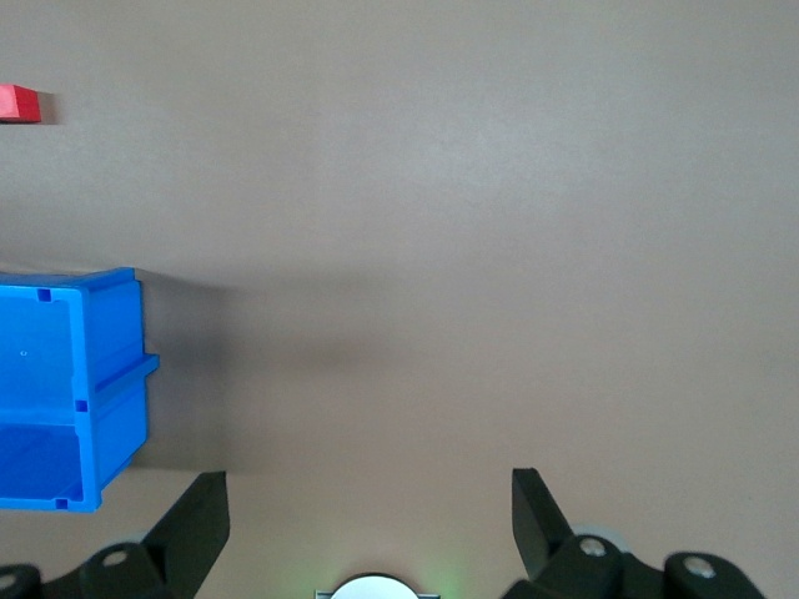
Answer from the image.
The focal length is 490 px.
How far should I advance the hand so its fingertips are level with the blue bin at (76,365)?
317 millimetres or so.
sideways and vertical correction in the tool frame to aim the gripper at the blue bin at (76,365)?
The gripper should go 313 millimetres to the left and 41 millimetres down.
